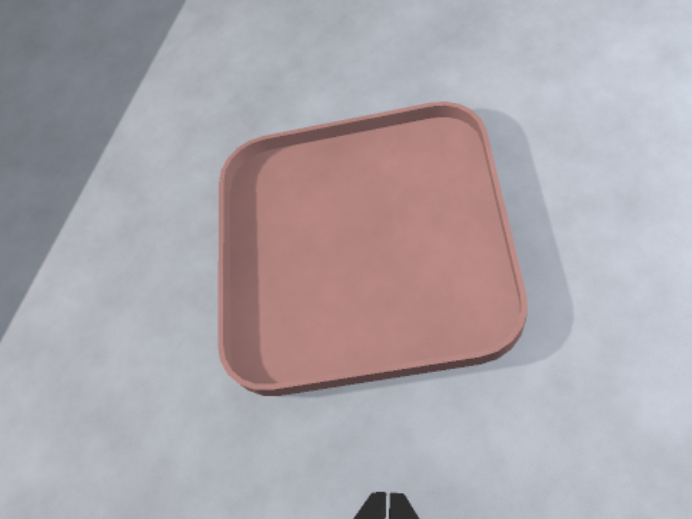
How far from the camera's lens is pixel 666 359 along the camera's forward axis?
389 millimetres

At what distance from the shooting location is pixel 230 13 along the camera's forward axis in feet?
2.070

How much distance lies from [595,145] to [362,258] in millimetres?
207

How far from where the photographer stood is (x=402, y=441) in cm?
40.2

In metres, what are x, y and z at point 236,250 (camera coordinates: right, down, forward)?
(-0.088, -0.007, 0.495)

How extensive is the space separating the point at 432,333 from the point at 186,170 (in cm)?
27.1

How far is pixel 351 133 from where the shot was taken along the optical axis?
1.722 feet

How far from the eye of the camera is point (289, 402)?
1.415 ft

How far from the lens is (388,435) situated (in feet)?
1.331

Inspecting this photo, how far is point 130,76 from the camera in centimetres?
61.9

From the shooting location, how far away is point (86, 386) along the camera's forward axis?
18.56 inches

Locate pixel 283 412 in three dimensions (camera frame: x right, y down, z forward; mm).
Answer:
(-44, 109, 429)
